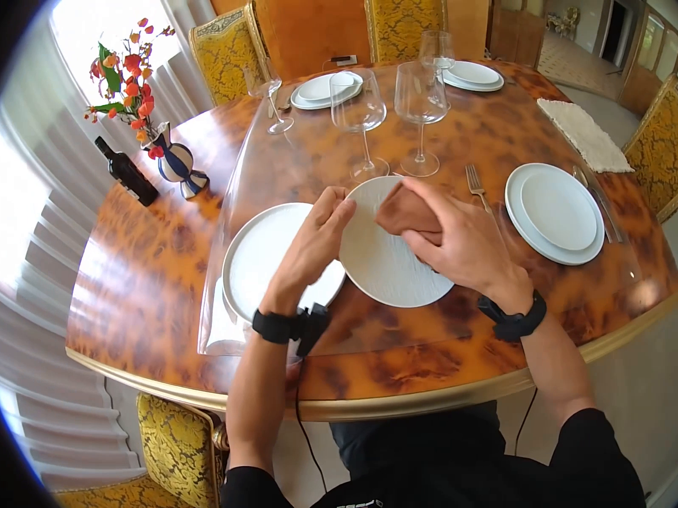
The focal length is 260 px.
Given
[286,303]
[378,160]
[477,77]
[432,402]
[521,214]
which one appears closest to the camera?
[286,303]

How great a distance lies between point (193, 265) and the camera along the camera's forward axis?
0.504 m

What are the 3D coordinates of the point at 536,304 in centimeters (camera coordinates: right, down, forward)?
(21.3, 5.7, 22.1)

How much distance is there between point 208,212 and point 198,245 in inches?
3.61

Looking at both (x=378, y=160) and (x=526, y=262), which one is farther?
(x=378, y=160)

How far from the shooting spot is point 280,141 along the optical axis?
0.646 m

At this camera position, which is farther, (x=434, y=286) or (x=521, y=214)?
(x=521, y=214)

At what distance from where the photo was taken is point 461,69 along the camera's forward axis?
59.1 centimetres

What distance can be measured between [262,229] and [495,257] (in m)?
0.386

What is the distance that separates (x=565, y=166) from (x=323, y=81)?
26.93 inches

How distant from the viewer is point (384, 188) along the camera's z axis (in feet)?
1.115

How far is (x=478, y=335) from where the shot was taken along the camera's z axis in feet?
1.056

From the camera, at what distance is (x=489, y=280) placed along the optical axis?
23.1 cm

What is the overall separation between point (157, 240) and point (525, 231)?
0.833 meters

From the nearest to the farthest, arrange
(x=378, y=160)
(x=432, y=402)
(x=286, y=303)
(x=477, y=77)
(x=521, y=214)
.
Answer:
(x=286, y=303) < (x=432, y=402) < (x=521, y=214) < (x=378, y=160) < (x=477, y=77)

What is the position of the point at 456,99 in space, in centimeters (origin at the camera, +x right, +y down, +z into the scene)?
(31.0, -42.7, 56.7)

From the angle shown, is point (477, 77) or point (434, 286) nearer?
point (434, 286)

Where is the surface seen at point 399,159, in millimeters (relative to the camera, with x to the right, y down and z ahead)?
(123, -198, 506)

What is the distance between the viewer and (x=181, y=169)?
54.8 cm

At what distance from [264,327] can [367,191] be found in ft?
0.703

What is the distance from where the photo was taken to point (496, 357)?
29.9 centimetres

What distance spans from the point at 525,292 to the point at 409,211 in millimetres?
160

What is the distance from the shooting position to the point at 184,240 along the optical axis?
54.7cm
